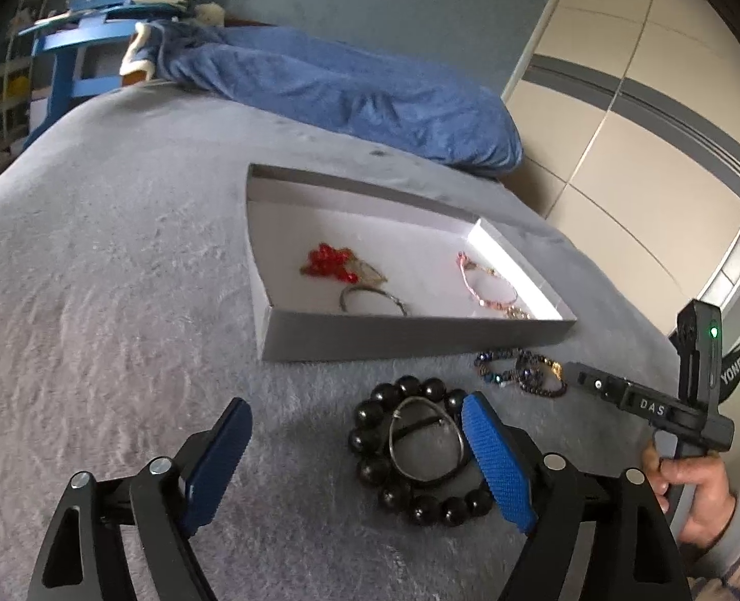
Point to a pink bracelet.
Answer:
[485,285]

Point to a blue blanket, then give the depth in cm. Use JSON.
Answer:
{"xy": [349, 97], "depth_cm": 82.6}

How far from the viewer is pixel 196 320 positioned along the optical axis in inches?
5.91

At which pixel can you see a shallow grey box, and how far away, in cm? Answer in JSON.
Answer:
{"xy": [409, 337], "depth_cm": 17.0}

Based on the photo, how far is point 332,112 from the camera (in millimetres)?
824

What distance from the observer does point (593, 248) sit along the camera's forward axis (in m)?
1.219

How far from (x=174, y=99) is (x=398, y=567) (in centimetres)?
88.1

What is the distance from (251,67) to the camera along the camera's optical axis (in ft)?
2.296

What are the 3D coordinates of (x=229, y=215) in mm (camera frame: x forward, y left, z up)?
(240, 117, 73)

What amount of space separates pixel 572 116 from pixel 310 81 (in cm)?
143.2

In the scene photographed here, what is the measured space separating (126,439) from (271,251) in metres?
0.160

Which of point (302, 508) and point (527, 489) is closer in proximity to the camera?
point (527, 489)

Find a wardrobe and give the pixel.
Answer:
(639, 131)

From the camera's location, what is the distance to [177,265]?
0.570ft

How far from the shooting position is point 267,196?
0.270 metres

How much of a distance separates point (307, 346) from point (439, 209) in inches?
10.71

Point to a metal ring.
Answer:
(428, 439)

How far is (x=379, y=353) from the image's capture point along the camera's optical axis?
0.173 m

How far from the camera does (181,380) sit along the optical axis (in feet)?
0.397

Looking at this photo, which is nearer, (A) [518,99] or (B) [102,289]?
(B) [102,289]

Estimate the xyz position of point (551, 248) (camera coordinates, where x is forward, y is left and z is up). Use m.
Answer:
(0.640, -0.422, 0.125)

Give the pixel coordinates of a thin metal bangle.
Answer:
(371, 299)

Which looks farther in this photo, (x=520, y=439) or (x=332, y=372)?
(x=332, y=372)
